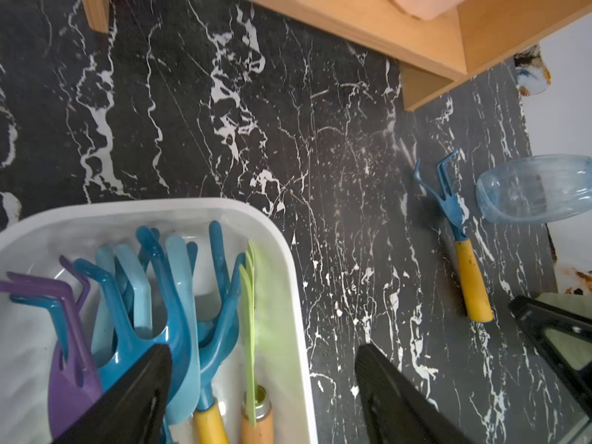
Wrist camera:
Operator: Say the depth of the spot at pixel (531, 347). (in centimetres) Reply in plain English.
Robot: The spot at pixel (531, 347) appears at a camera distance of 43.7 cm.
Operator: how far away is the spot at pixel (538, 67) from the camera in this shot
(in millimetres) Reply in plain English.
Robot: The depth of the spot at pixel (538, 67) is 542 mm.
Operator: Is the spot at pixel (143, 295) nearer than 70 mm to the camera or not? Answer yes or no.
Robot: No.
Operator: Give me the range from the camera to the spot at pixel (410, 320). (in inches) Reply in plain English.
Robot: The spot at pixel (410, 320) is at a depth of 12.0 in.
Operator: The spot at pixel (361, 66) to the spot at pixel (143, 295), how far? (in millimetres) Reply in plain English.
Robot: The direct distance between the spot at pixel (361, 66) and the spot at pixel (143, 295) works out to 324 mm.
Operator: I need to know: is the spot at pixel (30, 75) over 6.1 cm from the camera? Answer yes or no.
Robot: Yes.
